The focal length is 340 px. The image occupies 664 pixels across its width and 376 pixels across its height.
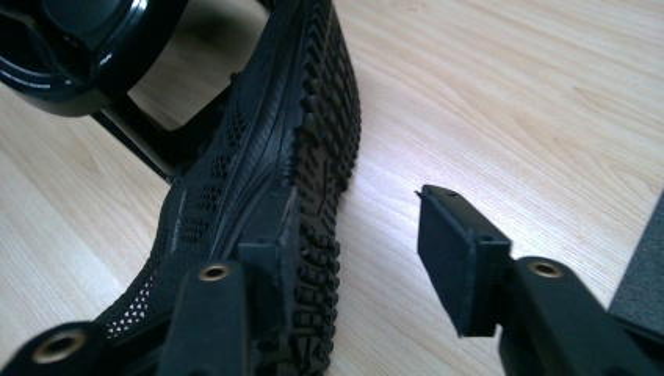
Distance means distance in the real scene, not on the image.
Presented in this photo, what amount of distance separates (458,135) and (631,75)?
0.149m

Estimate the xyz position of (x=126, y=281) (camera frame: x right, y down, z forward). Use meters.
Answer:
(-0.136, 0.062, 0.225)

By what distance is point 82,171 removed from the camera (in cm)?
26.6

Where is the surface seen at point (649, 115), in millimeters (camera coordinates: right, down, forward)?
(233, -53, 248)

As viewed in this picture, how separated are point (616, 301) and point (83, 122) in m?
0.406

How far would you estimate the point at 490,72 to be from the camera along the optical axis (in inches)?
10.88

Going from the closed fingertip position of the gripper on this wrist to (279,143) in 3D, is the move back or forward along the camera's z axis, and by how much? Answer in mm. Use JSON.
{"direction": "forward", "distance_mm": 43}

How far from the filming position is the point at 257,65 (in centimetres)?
18.4

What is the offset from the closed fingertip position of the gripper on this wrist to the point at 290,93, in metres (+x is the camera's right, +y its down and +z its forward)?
(-0.028, -0.051, 0.048)

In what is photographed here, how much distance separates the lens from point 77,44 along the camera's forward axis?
15.4 centimetres

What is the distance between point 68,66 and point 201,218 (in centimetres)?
9.2

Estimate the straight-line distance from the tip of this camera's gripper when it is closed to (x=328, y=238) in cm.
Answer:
8.1

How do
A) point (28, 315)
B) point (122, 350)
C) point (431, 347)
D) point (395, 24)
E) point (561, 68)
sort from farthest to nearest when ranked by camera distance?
point (395, 24) → point (561, 68) → point (28, 315) → point (431, 347) → point (122, 350)

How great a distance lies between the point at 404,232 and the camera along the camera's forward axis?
0.735ft

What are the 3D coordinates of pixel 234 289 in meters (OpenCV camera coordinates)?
(-0.018, 0.019, 0.063)

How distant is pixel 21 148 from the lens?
28.1cm

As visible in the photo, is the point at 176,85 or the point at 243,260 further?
the point at 176,85

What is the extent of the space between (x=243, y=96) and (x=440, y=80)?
173mm

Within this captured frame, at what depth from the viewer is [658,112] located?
0.815 feet

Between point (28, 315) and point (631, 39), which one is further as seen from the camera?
point (631, 39)

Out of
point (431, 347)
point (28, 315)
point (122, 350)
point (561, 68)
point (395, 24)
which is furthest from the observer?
point (395, 24)

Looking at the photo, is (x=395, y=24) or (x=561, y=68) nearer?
(x=561, y=68)

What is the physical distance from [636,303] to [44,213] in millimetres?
397

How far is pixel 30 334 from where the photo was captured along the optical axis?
214 mm

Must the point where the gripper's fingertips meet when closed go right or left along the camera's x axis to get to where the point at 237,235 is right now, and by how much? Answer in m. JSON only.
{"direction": "left", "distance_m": 0.047}

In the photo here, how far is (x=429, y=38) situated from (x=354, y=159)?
0.142 metres

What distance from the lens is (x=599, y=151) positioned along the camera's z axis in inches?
9.39
